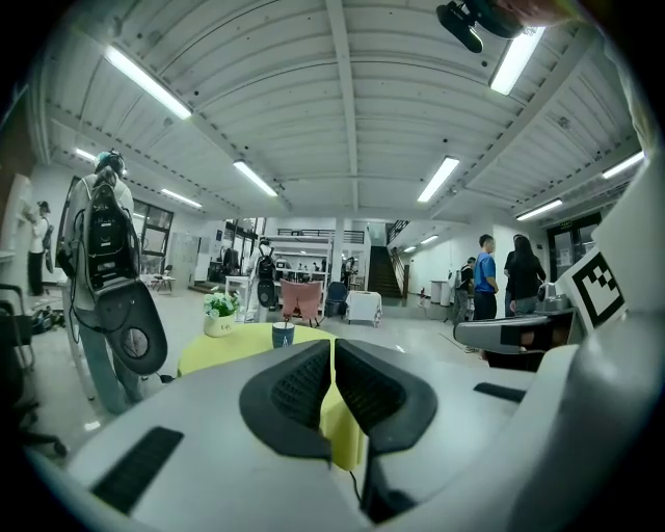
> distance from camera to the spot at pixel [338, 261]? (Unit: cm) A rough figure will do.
431cm.
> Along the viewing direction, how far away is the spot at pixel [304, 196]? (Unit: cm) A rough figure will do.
399cm.
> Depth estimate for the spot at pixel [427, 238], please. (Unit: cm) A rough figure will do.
485cm.
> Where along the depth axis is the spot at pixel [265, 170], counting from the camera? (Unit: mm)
2819mm.
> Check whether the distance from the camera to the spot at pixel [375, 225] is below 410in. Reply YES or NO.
YES.
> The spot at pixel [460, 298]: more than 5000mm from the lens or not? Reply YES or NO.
NO.
